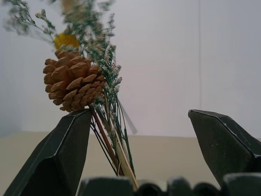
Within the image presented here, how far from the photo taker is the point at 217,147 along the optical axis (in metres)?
0.07

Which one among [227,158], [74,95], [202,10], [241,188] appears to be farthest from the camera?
[202,10]

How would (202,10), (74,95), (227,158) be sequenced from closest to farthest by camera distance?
(227,158) < (74,95) < (202,10)

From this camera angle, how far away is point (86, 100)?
10.9 centimetres

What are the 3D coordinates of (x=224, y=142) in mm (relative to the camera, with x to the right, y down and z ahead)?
(42, 20, 70)

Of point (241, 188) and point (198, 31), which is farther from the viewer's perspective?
point (198, 31)

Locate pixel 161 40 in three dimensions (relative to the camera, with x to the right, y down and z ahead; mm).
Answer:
(116, -195, 556)

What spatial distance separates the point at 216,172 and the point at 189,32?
1.818 feet

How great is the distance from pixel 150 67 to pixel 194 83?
16.4cm

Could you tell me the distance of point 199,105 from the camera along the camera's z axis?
1.839 feet

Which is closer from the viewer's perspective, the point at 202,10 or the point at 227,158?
the point at 227,158

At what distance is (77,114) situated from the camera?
0.08 meters

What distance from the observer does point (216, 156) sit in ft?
0.25

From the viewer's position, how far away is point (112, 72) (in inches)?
5.67

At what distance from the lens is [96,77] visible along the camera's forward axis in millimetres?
117

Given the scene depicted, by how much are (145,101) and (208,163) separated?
52.2 cm

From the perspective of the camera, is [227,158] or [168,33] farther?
[168,33]

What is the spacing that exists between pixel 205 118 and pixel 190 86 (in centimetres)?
51.5

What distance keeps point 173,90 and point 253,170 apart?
53.6cm

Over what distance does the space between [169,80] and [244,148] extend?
533 millimetres

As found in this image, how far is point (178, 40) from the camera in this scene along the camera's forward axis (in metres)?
0.55

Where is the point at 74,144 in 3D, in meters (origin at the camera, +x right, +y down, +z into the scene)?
(-0.024, 0.021, 0.071)

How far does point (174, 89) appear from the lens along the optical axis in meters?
0.58
